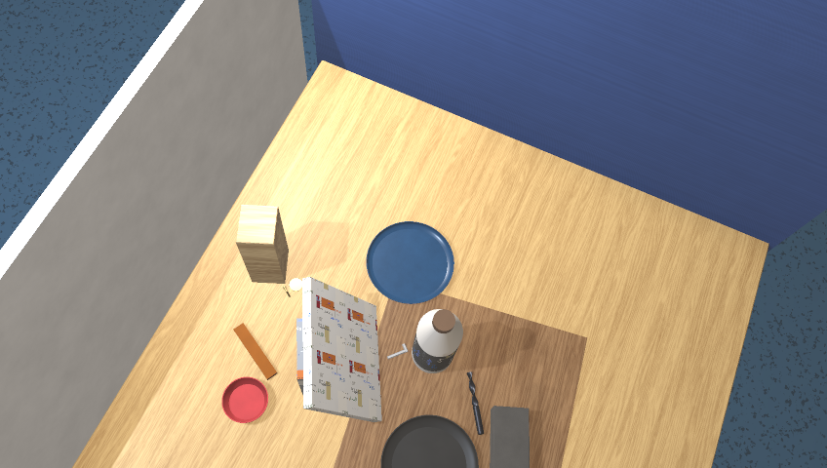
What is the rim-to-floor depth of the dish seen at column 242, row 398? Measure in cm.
1.6
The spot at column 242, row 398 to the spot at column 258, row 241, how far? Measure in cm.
24.8
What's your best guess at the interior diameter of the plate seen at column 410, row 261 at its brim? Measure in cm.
14.0
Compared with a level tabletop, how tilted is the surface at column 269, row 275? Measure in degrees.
90
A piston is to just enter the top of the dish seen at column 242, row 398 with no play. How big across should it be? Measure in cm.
6.4
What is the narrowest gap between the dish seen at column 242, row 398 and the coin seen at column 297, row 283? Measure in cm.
15.1
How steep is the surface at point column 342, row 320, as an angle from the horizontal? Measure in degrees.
57
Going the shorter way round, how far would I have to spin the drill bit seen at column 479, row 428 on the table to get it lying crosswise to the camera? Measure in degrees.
81
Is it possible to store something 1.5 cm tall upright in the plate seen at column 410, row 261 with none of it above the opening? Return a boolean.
False
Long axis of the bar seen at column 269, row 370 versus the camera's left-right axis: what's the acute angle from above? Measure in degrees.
53
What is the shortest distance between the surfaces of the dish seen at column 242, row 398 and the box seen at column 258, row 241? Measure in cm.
15.4
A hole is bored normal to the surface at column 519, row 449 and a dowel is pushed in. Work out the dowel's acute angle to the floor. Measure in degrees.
90
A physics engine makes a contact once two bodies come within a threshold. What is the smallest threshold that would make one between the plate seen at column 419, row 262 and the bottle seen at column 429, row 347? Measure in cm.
4.7
